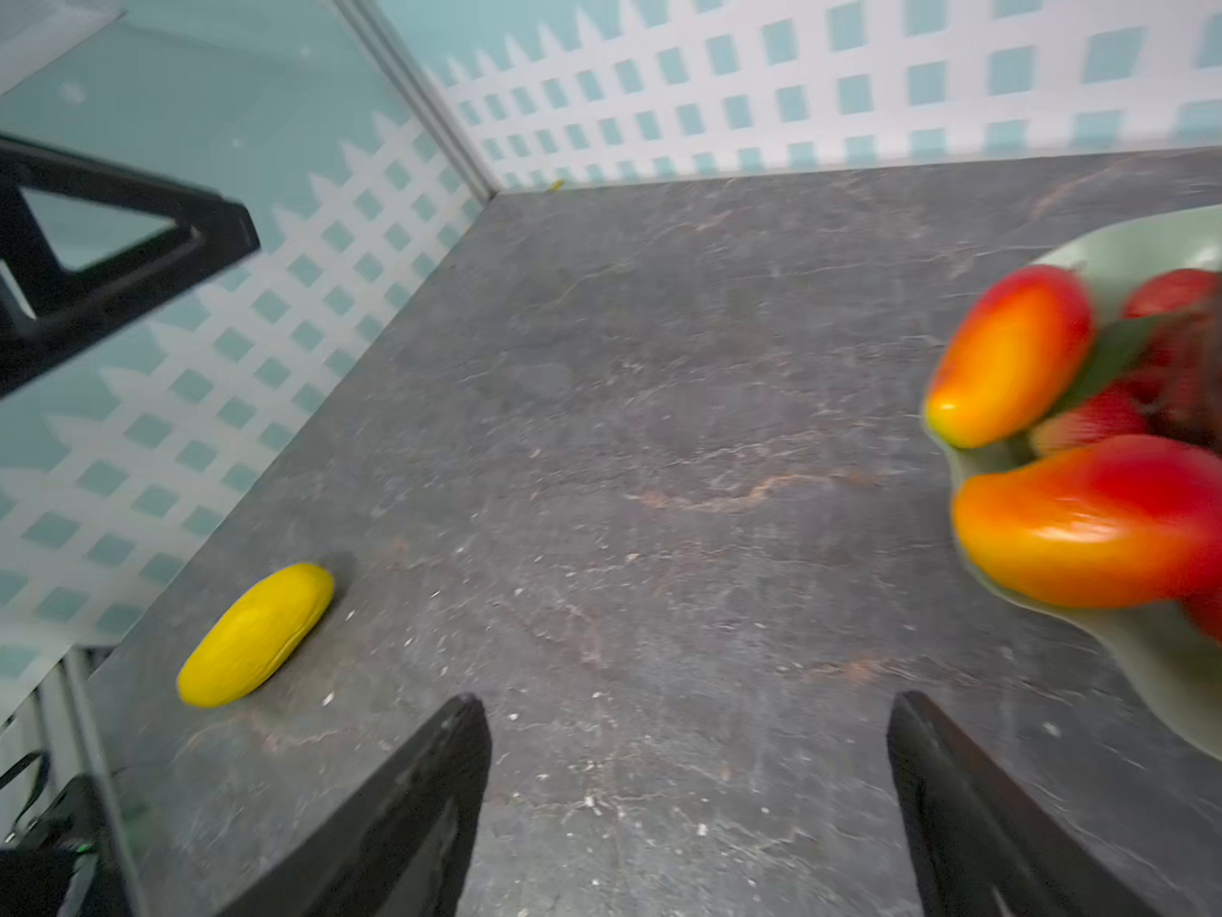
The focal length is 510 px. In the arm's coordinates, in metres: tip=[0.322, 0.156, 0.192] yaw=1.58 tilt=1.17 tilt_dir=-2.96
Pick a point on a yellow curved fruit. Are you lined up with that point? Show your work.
Yellow curved fruit: at (254, 635)
Where the gripper would land if lowered straight down: (837, 813)
Gap right in the image ≈ -0.407 m
Gap up in the image ≈ 0.116 m
Image right, in the arm's axes = (cos(yaw), sin(yaw)) = (cos(1.58), sin(1.58)) = (-0.009, 1.000)
Image up, in the arm's axes = (-sin(yaw), cos(yaw)) = (-1.000, -0.009)
Move = gap right · image right + gap up · image up = -0.407 · (-0.009, 1.000) + 0.116 · (-1.000, -0.009) = (-0.112, -0.408) m
Target = tip + move = (0.322, 0.156) + (-0.112, -0.408) = (0.210, -0.252) m
Length of the move = √((-0.112)² + (-0.408)²) = 0.423 m
Lined up (within 0.02 m)? 0.423 ≥ 0.02, so no
